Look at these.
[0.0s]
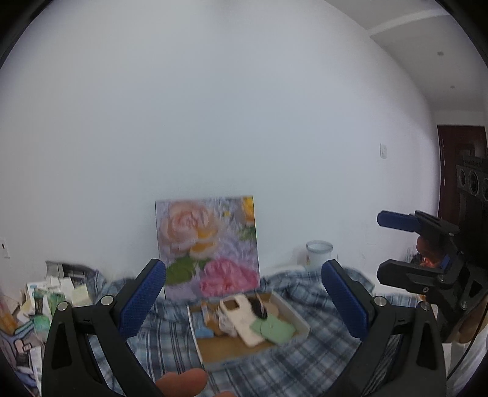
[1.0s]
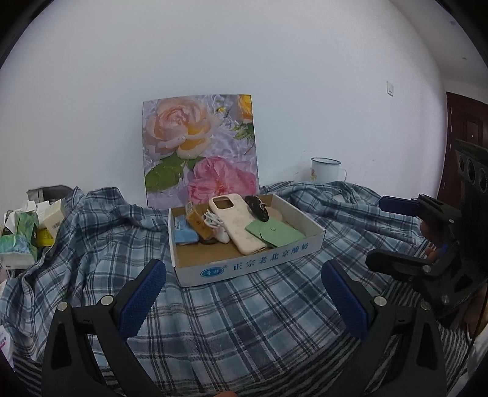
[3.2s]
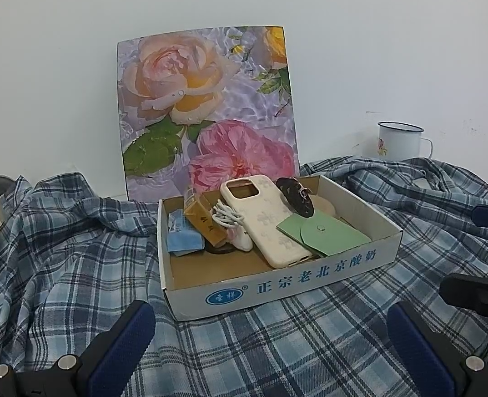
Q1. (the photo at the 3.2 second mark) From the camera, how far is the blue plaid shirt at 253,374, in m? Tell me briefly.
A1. Roughly 0.172 m from the viewpoint.

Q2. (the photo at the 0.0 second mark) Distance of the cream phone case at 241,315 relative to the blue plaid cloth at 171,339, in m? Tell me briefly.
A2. The distance is about 0.180 m.

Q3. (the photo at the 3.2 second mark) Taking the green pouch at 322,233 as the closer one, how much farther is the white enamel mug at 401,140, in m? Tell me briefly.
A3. My estimate is 0.205 m.

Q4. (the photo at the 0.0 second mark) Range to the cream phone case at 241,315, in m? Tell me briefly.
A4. Close to 0.392 m.

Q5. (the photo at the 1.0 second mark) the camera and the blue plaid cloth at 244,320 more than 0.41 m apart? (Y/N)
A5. N.

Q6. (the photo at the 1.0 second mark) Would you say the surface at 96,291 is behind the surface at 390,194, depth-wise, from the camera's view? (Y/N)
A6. N.

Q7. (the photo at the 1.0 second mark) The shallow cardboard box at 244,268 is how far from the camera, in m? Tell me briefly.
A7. Looks like 0.248 m.

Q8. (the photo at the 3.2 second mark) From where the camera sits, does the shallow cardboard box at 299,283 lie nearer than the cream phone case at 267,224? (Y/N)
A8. Y.

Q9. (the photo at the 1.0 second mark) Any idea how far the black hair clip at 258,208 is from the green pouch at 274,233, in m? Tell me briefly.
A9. About 0.059 m.

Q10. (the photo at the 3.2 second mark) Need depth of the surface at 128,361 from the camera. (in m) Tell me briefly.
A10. Close to 0.079 m.

